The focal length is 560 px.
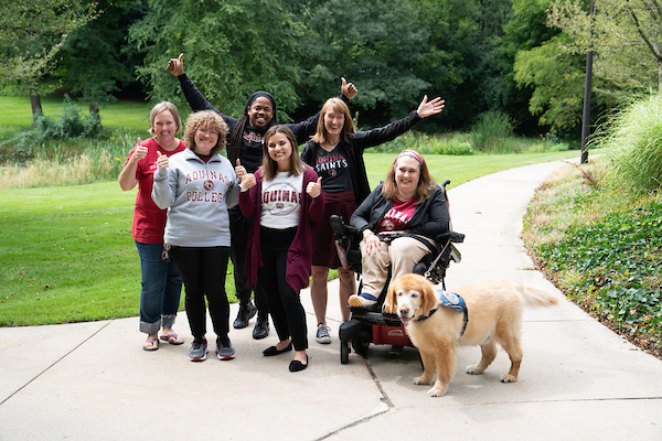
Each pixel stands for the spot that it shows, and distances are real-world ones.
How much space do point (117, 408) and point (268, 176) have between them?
2022 mm

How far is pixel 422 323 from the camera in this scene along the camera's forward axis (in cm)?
379

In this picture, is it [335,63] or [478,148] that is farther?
[335,63]

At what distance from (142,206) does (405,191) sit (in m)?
2.14

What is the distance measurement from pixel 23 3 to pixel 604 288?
9316mm

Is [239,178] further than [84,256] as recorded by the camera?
No

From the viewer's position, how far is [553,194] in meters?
10.2

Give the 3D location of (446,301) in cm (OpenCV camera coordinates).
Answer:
(79, 56, 382)

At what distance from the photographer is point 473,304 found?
3.93 metres

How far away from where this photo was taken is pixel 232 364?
4.45m

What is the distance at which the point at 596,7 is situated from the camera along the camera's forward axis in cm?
1294

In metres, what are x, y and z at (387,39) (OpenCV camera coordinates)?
(3.83, -12.23, 37.47)

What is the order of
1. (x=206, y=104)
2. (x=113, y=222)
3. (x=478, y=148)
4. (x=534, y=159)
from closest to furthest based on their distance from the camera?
(x=206, y=104), (x=113, y=222), (x=534, y=159), (x=478, y=148)

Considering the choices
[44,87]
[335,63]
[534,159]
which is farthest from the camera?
[335,63]

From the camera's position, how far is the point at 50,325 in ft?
17.4

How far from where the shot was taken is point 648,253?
5680 millimetres

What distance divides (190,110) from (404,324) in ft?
90.2

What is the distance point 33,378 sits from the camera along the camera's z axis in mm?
4137

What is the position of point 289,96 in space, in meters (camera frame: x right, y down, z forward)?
(-2.21, -6.62, 29.67)

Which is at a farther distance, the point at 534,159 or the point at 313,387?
the point at 534,159

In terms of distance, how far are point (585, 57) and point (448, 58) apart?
11.8 meters

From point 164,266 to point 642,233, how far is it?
16.6 feet

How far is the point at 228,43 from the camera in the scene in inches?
1062
